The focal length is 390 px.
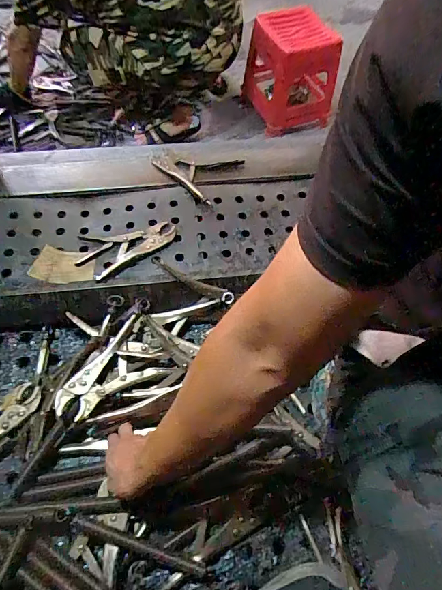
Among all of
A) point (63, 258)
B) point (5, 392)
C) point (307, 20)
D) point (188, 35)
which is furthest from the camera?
point (307, 20)

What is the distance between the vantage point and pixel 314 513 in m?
0.584

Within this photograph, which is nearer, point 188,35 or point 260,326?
point 260,326

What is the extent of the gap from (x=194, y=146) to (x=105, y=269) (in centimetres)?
41.0

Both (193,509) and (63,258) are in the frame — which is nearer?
(193,509)

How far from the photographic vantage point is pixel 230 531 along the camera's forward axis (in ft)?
1.857

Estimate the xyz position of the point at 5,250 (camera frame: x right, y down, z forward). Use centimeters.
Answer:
(-45.2, -9.2, 81.5)

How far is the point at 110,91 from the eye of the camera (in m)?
1.313

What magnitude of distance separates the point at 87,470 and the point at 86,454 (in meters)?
0.026

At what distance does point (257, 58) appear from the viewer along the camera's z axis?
1.418 m

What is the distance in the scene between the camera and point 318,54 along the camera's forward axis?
1.346 m

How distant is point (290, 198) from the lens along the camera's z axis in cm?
91.7

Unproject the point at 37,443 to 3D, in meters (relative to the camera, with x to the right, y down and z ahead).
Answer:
(-0.298, 0.241, 0.610)

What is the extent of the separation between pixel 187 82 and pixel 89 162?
507 millimetres

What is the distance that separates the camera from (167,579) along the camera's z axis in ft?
1.753

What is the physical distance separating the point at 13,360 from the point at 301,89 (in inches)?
54.23

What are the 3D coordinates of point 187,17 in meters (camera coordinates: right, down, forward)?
(-0.098, -0.791, 1.156)

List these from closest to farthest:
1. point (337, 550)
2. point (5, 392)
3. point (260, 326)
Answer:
point (260, 326) → point (337, 550) → point (5, 392)

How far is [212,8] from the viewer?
1.133m

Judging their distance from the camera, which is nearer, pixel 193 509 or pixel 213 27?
pixel 193 509

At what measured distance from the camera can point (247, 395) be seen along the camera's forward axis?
361 mm

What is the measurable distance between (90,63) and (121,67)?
121 millimetres

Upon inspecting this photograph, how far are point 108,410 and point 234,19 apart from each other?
1.200 meters
